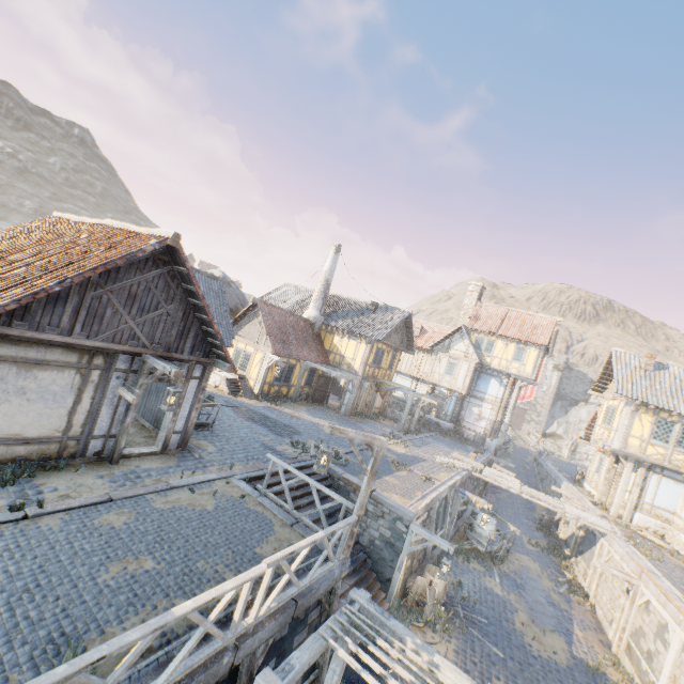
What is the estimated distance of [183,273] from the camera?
8680 millimetres

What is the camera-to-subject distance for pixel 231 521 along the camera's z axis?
812cm

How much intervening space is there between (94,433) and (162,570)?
427 centimetres

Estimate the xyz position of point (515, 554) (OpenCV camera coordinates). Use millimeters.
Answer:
(9680, 11825, 19062)

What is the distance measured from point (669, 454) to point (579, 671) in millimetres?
13126

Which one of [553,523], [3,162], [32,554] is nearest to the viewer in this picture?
[32,554]

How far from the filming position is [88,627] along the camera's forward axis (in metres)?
4.71

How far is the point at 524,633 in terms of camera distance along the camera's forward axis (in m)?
12.7

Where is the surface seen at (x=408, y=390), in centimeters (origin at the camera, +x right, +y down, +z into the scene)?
(516, 376, 2642)

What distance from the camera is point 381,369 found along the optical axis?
27078 millimetres

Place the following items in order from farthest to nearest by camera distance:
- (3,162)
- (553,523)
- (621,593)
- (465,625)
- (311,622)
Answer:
(3,162) > (553,523) > (621,593) > (465,625) > (311,622)

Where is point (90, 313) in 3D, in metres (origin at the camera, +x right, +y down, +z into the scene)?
(-5.57, -0.63, 7.56)

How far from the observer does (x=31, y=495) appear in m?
6.83

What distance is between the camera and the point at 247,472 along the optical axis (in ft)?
35.2

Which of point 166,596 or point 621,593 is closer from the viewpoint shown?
point 166,596

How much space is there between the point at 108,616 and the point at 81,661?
2.18 metres

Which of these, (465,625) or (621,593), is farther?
(621,593)

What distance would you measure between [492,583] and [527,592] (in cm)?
177

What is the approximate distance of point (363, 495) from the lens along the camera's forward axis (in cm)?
798

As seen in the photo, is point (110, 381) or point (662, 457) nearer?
point (110, 381)

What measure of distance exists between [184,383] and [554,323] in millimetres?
30644

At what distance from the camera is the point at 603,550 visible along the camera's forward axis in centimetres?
1702

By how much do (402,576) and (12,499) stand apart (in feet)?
37.0
